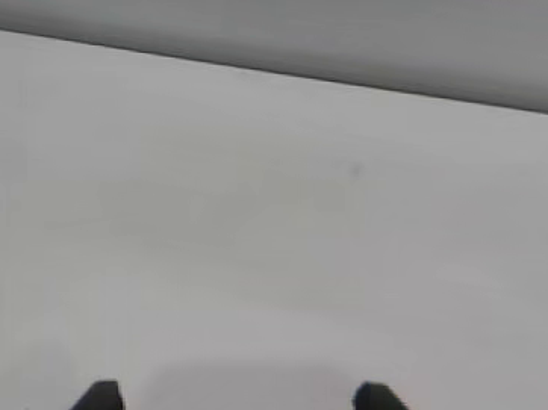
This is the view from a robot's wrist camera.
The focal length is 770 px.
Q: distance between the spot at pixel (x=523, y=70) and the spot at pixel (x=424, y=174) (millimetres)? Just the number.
84
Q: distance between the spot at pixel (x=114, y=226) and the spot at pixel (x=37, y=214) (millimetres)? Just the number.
30
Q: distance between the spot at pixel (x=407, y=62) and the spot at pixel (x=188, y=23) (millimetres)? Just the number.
104
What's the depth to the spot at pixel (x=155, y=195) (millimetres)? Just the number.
299
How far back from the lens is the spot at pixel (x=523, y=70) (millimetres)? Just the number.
356
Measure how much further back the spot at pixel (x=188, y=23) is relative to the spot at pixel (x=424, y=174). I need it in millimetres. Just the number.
58
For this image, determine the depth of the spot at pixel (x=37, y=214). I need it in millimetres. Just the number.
292
